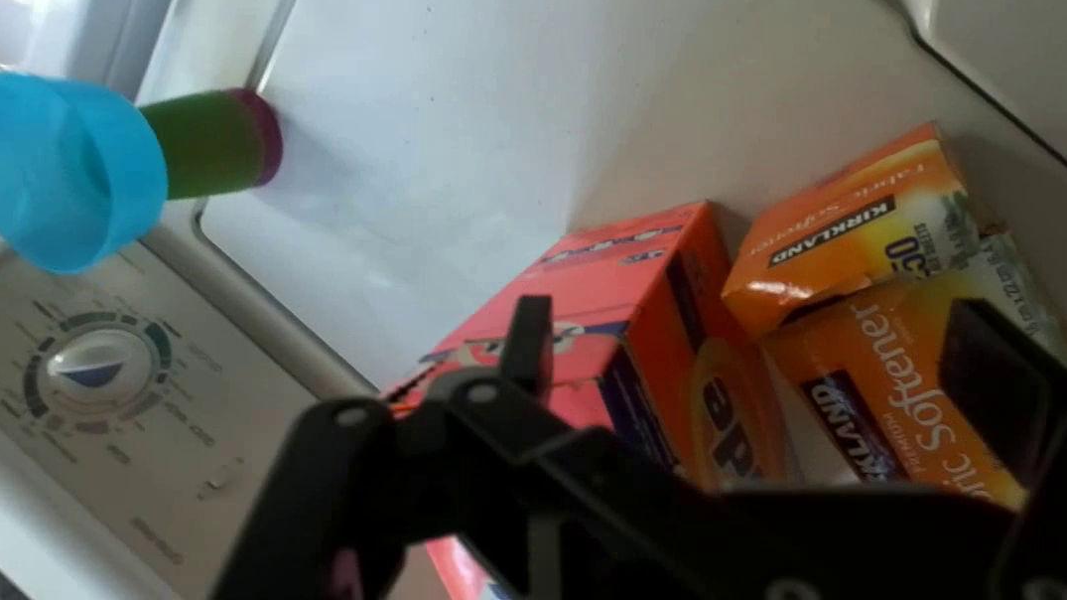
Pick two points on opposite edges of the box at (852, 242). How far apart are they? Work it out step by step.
Physical size: about 10.4 cm
Endpoints: (730, 309), (963, 183)
Size in pixels = sqrt((963 - 730)^2 + (309 - 183)^2) = 265 px
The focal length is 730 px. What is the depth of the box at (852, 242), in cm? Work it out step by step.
Distance from the camera = focal length * physical size / size in pixels = 730 * 10.4 / 265 = 28.6 cm
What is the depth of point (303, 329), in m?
0.589
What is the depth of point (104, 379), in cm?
52.0
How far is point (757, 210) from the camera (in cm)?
43.6
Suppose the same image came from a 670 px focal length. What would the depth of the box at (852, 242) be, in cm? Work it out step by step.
Distance from the camera = focal length * physical size / size in pixels = 670 * 10.4 / 265 = 26.3 cm
